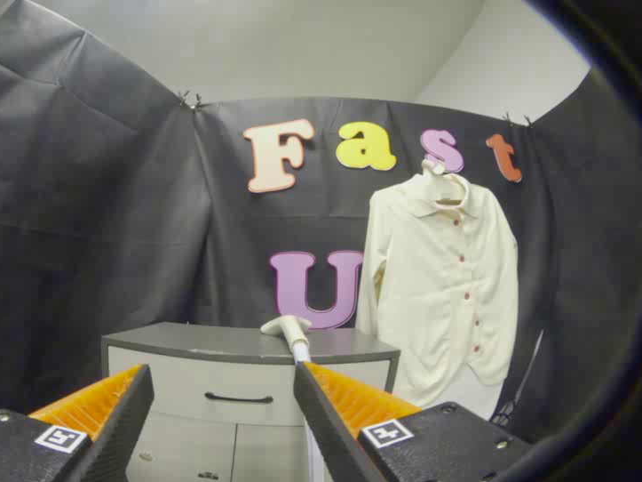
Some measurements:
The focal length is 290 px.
1. What's the extra depth of the spot at pixel x=245, y=41 beyond the spot at pixel x=22, y=393? Answer in a sentence.
Depth-wise, the spot at pixel x=245, y=41 exceeds the spot at pixel x=22, y=393 by 140.6 cm.
2. Find the distance between the spot at pixel x=75, y=373 and the camera. Answer in a sentence.
The scene depth at the spot at pixel x=75, y=373 is 39.7 cm.
3. What is the range offset of the spot at pixel x=200, y=247 behind the spot at pixel x=73, y=82? Answer in a sentence.
The depth offset of the spot at pixel x=200, y=247 relative to the spot at pixel x=73, y=82 is 43.6 cm.
4. Estimate depth: the spot at pixel x=251, y=228. Answer in a sentence.
Relative to the camera, the spot at pixel x=251, y=228 sits at a depth of 97.0 cm.
5. How far apart, point to point, are the spot at pixel x=271, y=458 and the spot at pixel x=73, y=82? Answer in a sentence.
The estimated distance from the spot at pixel x=73, y=82 to the spot at pixel x=271, y=458 is 103.1 cm.
6. Estimate, in the real 3D scene, the distance from the spot at pixel x=200, y=247 to the spot at pixel x=75, y=373. Answer in a sentence.
From the spot at pixel x=200, y=247 to the spot at pixel x=75, y=373 it is 56.0 cm.
7. What distance separates the spot at pixel x=271, y=458 from the camera? Answer in a sentence.
The image puts the spot at pixel x=271, y=458 at a depth of 37.6 cm.
